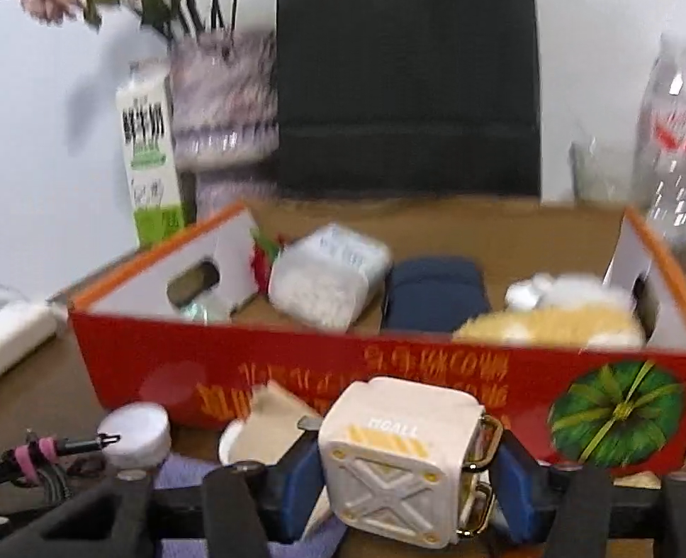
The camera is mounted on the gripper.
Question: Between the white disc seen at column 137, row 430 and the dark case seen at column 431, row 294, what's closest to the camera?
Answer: the white disc

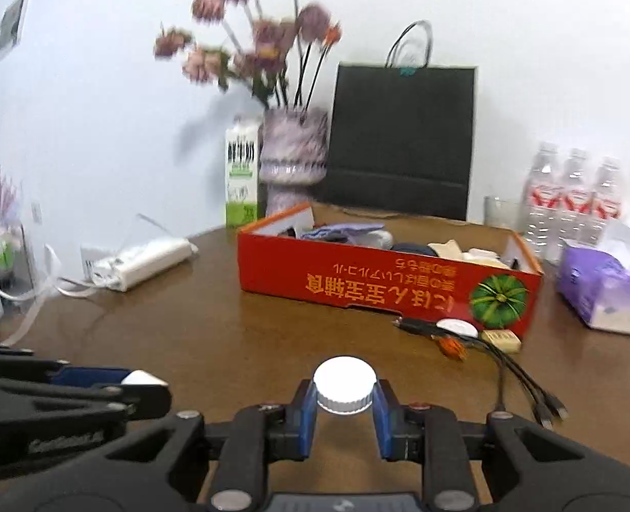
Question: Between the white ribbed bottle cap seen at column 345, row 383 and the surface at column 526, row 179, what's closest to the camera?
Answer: the white ribbed bottle cap seen at column 345, row 383

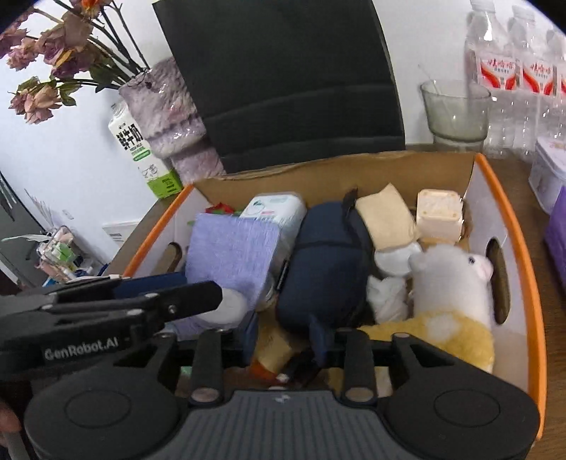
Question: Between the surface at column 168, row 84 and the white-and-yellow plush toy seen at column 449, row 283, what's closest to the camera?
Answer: the white-and-yellow plush toy seen at column 449, row 283

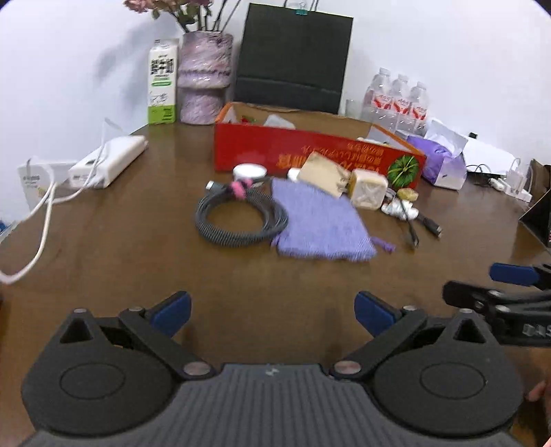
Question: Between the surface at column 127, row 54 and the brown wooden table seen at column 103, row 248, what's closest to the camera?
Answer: the brown wooden table seen at column 103, row 248

